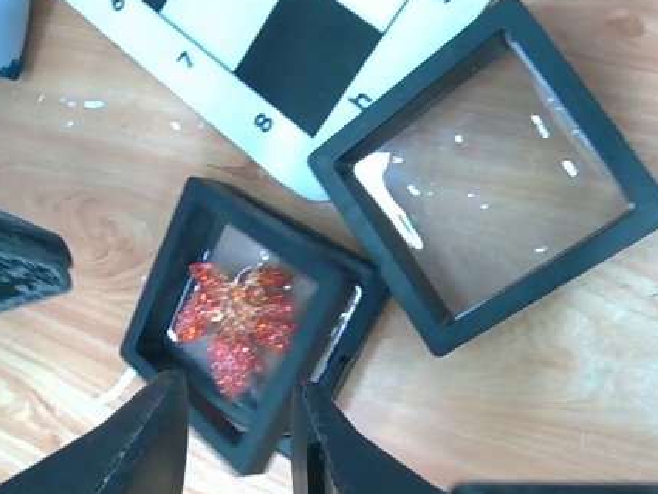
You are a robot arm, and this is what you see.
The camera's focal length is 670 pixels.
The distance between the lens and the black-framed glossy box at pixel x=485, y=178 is 19.1cm.
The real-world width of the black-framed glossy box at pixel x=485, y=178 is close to 7.1cm.
